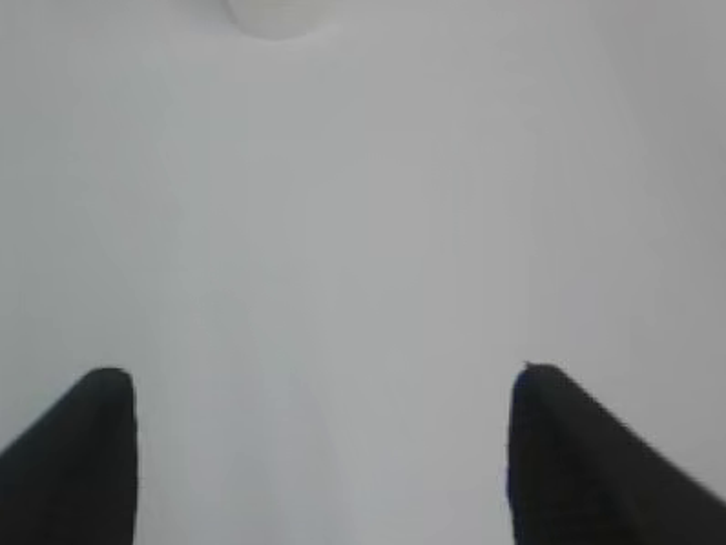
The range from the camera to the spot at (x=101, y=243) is 42.3 centimeters.
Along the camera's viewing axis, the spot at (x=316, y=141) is 46.0 centimeters out.
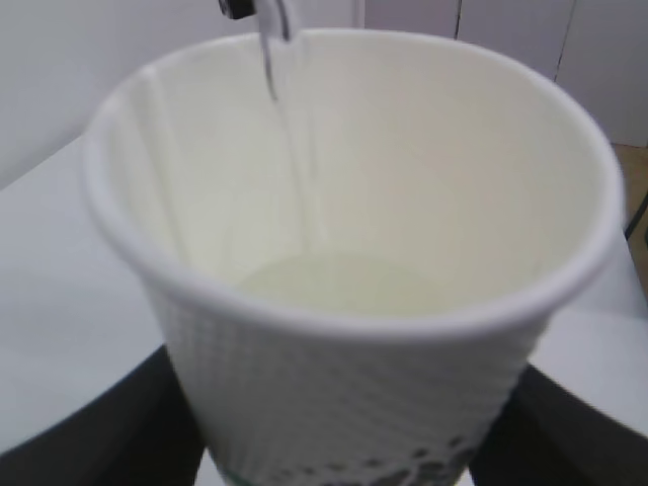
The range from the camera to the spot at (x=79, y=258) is 42.3 centimeters.
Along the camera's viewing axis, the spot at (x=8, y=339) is 35.2 centimeters out.
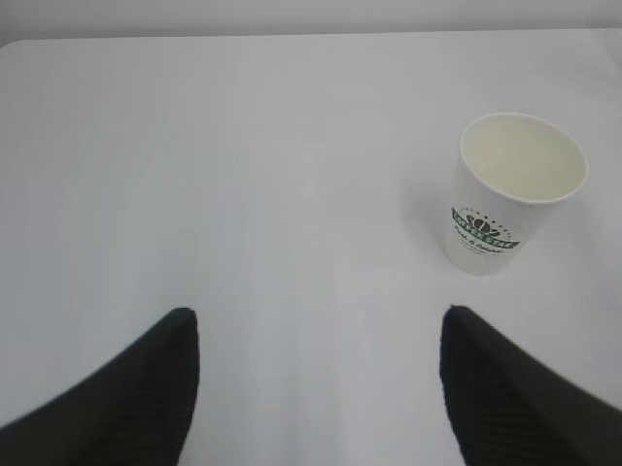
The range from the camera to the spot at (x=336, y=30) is 61.9 centimeters.
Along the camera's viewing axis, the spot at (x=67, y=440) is 6.6 centimeters out.
